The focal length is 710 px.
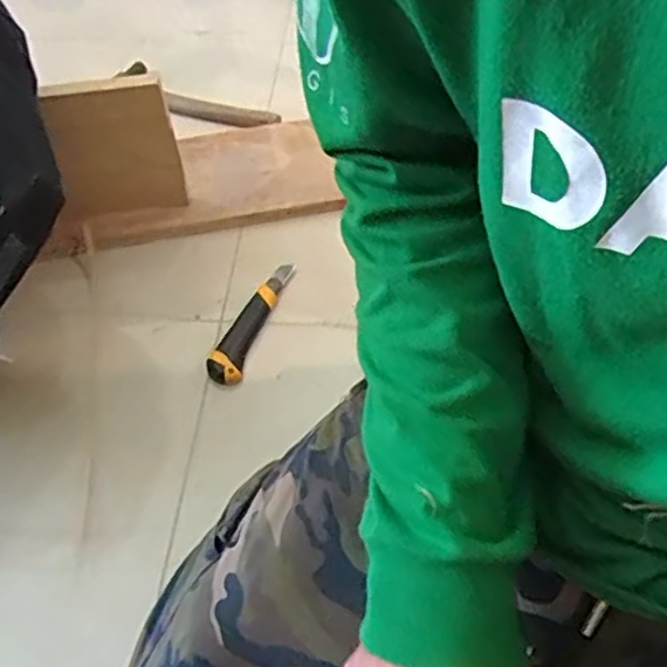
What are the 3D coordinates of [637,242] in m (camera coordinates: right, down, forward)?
(0.102, -0.031, 0.241)

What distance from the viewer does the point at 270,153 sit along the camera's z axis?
0.989m

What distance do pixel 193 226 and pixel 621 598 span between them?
704 millimetres

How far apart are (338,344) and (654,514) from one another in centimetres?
50.7

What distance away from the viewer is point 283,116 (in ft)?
3.441

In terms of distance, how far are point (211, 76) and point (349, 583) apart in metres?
1.041

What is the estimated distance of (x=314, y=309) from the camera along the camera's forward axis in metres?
0.845

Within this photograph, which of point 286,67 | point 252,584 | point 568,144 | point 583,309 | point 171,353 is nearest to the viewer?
point 568,144

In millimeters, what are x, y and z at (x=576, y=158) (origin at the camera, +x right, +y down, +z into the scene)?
(77, -56, 228)

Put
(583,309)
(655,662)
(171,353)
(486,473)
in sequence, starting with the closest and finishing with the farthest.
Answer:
(583,309)
(486,473)
(655,662)
(171,353)

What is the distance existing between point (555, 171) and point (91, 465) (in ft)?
2.071

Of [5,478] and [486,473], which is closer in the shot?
[486,473]

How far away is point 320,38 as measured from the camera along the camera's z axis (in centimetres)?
31.1

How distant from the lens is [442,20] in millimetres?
253

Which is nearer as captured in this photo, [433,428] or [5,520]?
[433,428]

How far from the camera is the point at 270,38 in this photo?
1308 millimetres

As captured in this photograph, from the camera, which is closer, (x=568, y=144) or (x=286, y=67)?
(x=568, y=144)

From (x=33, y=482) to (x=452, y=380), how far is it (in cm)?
54.6

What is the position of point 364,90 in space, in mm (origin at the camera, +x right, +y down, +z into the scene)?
(13, -100, 295)

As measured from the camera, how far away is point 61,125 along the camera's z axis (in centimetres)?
75.0

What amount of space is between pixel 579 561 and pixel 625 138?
244 mm

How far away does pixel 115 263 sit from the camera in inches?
35.37

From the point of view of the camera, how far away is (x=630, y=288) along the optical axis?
0.256 meters
